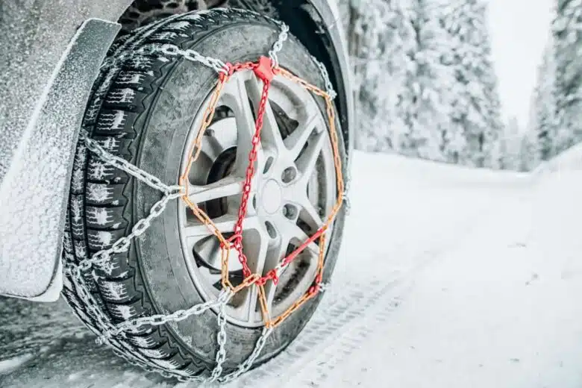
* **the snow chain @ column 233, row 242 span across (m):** 0.61
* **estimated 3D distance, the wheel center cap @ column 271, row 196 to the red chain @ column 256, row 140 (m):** 0.12
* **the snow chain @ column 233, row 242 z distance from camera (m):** 1.27
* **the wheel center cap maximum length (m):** 0.06
